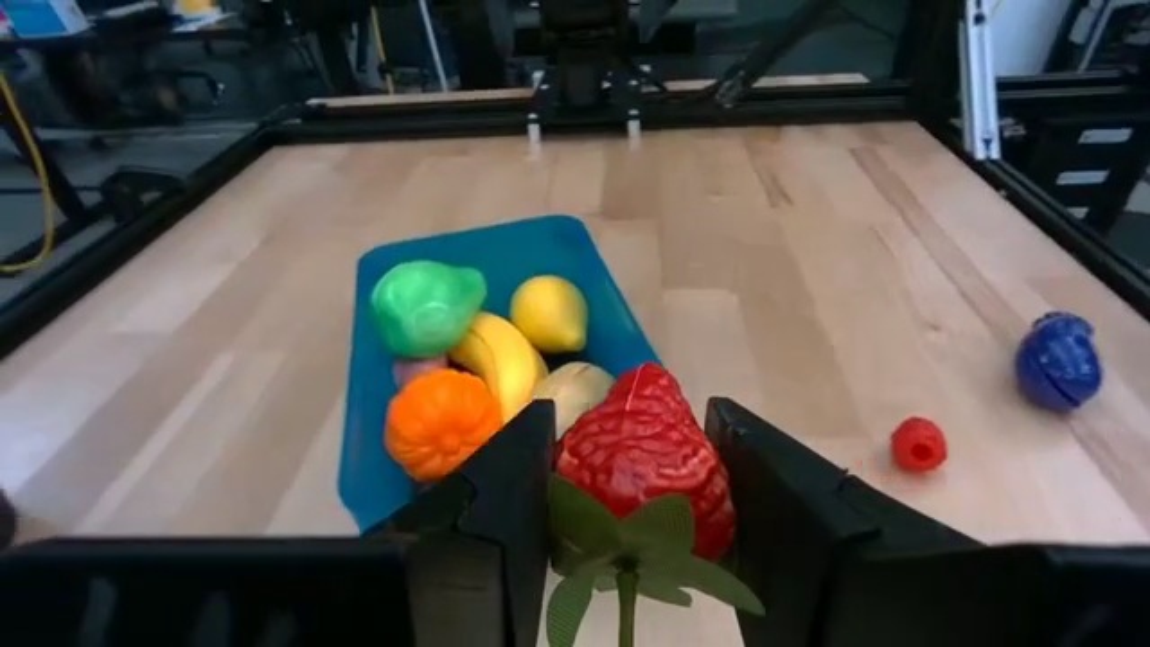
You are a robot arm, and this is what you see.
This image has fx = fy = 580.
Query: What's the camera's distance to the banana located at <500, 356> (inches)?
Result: Its depth is about 11.4 inches.
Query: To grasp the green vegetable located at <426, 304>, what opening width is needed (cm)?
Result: Roughly 5.2 centimeters.
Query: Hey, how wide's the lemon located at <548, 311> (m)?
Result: I'd put it at 0.041 meters.
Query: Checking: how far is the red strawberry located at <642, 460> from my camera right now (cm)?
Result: Approximately 8.1 centimeters.
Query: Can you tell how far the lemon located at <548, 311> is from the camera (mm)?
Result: Approximately 307 millimeters.
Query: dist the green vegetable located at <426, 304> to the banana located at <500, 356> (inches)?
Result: 1.7 inches
